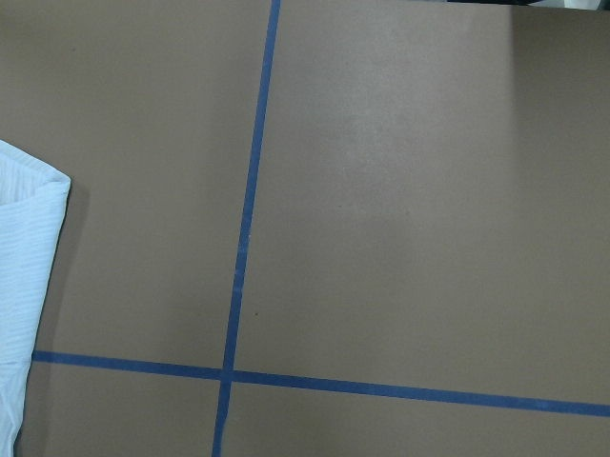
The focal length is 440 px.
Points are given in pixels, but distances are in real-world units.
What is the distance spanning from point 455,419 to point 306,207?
0.234 meters

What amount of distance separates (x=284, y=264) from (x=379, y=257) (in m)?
0.091

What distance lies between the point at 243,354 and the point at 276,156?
195 mm

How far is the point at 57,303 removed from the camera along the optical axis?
42.6cm

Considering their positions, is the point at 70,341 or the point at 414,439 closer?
the point at 414,439

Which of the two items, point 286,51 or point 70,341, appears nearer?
point 70,341

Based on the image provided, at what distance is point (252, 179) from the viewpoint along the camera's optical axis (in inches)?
17.36

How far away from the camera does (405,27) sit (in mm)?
467

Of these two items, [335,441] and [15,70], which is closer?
[335,441]

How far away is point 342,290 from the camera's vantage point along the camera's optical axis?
16.28 inches

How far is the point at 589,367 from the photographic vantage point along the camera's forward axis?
0.389m

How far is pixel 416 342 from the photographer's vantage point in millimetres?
401

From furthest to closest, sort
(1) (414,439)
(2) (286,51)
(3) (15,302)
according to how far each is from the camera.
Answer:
(2) (286,51)
(3) (15,302)
(1) (414,439)

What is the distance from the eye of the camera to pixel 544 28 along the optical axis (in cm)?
45.9

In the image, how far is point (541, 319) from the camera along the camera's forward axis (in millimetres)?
400

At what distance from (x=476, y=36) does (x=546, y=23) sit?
7.5 cm

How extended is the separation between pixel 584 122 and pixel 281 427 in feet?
1.354

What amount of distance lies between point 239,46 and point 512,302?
0.376 m

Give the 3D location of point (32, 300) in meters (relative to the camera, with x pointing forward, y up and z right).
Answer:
(0.415, -0.069, -0.258)

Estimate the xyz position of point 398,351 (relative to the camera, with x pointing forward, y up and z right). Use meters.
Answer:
(0.400, -0.113, 0.084)

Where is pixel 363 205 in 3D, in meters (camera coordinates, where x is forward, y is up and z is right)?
(0.430, 0.021, 0.056)

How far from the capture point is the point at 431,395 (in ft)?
1.281

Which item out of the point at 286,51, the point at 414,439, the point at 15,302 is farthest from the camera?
the point at 286,51
